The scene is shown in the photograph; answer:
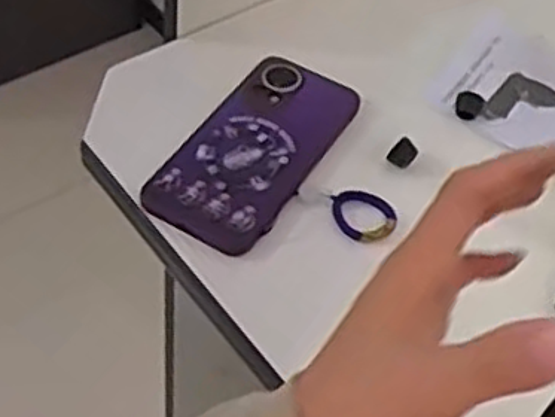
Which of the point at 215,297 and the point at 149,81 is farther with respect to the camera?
the point at 149,81

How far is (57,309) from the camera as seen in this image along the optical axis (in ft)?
5.46

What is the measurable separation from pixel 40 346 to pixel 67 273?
0.485 feet

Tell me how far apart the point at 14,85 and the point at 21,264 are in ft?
1.09

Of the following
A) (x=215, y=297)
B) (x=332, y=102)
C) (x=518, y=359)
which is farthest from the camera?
(x=332, y=102)

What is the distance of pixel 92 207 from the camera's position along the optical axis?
1.62 metres

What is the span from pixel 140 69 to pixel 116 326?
3.779 ft

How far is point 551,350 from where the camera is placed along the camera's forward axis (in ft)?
0.93

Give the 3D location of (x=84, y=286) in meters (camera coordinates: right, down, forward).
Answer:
(-0.356, 0.143, 1.671)

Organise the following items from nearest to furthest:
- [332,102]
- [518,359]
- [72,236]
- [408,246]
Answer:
1. [518,359]
2. [408,246]
3. [332,102]
4. [72,236]

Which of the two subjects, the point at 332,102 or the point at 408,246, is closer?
the point at 408,246

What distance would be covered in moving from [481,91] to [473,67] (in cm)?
1.8

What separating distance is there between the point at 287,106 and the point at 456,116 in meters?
0.12

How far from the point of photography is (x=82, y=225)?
64.08 inches

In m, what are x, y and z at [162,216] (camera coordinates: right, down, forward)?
(-0.069, 0.005, 0.547)

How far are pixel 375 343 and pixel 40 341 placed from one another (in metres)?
1.44

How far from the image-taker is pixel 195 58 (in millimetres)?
663

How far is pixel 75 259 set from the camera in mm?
1646

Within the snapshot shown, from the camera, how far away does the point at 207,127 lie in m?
0.59

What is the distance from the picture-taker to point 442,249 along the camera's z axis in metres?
0.34

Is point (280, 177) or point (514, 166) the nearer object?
point (514, 166)

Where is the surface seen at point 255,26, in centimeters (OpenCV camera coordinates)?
(-1.7, -13.9, 68.8)

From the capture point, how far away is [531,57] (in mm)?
648
